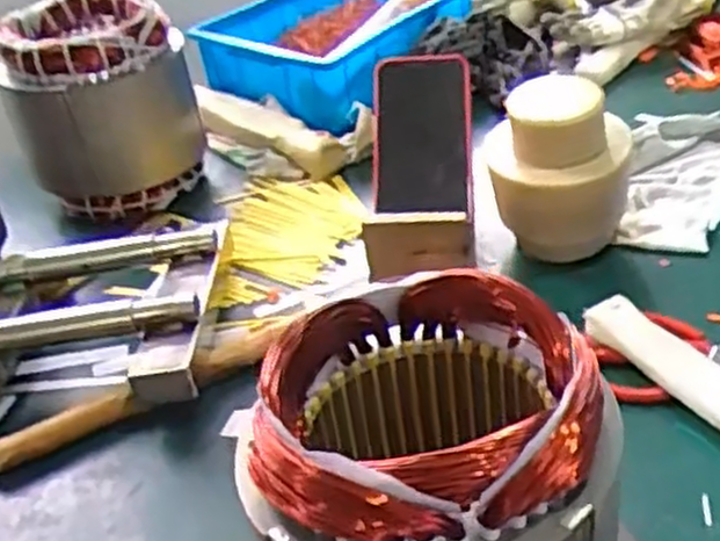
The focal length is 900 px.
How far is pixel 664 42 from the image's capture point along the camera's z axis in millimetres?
1007

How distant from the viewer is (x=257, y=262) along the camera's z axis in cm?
73.6

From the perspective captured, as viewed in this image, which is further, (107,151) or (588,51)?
(588,51)

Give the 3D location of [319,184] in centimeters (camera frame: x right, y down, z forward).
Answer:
(-3.5, -7.8, 82.8)

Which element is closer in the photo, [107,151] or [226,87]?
[107,151]

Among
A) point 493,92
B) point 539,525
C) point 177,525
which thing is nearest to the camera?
point 539,525

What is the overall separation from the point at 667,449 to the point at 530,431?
0.25 metres

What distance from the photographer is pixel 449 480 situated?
0.31 m

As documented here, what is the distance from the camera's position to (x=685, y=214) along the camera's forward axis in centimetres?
71.4

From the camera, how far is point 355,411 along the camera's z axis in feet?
1.35

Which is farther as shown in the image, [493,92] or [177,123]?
[493,92]

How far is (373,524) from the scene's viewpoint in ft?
1.03

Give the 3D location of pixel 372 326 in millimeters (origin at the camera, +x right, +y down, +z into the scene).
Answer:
(6, 26, 413)

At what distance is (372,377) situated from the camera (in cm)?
41.4

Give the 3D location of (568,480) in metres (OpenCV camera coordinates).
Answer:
(0.077, 0.077, 0.324)

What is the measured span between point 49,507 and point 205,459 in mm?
91

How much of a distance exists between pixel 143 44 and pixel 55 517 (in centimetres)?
38.4

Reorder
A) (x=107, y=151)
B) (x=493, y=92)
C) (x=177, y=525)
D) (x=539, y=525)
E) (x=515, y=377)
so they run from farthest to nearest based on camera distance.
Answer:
(x=493, y=92) → (x=107, y=151) → (x=177, y=525) → (x=515, y=377) → (x=539, y=525)

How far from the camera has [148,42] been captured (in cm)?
76.5

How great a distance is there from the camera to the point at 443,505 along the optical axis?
0.31 meters

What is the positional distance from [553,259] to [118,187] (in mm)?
368

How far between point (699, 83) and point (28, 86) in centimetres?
65.5

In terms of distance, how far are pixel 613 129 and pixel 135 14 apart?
41.5 cm
